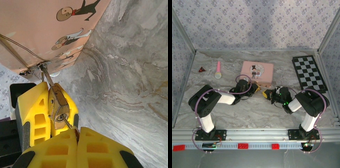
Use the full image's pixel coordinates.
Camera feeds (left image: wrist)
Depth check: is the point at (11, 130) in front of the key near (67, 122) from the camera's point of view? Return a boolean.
False
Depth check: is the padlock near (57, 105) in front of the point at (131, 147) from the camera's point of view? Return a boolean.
True
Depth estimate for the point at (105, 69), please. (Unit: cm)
14.0 centimeters.
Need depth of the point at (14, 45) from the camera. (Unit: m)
0.088 meters.
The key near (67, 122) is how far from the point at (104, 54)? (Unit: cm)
7.1 centimeters.
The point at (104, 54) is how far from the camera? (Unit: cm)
12.7 centimeters.
